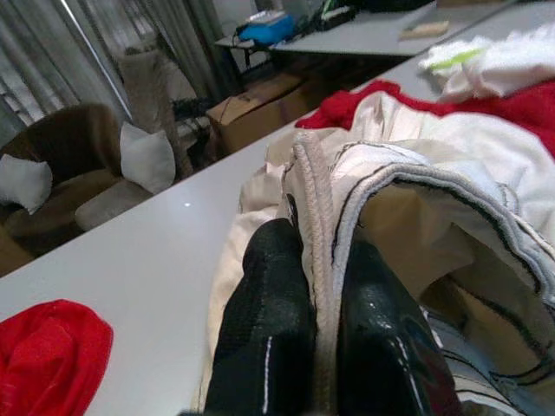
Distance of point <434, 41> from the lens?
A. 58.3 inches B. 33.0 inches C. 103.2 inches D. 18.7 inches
B
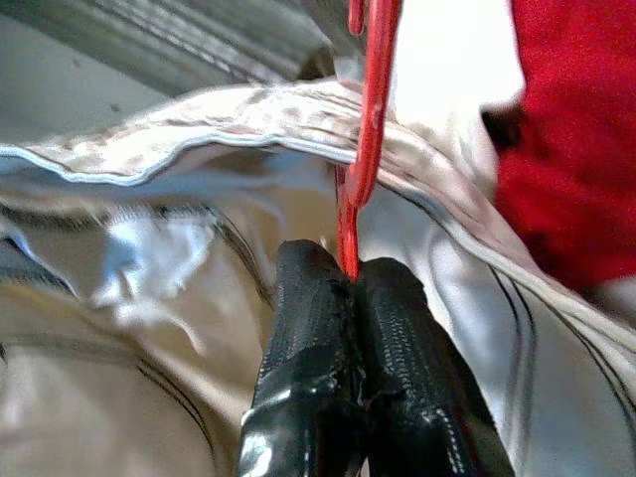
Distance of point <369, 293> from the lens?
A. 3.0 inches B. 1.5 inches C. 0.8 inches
A
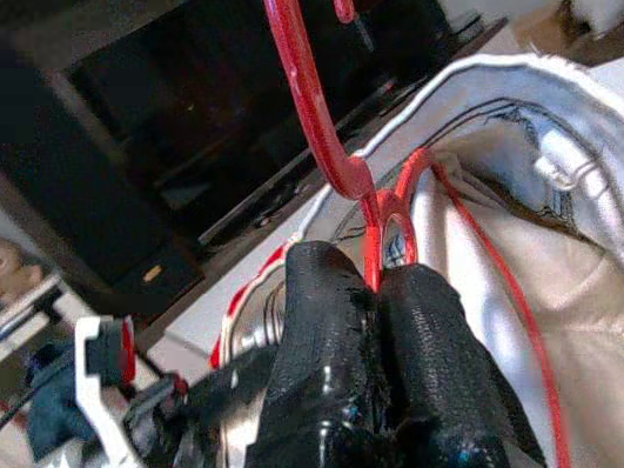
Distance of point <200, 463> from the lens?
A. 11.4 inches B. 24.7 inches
A
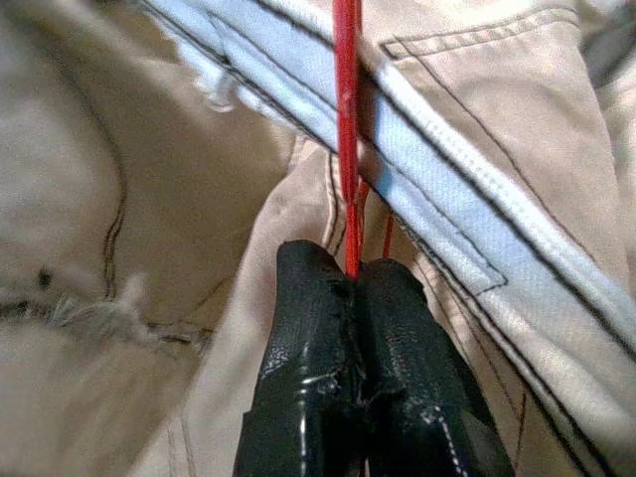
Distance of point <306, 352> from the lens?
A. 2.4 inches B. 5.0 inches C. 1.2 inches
A
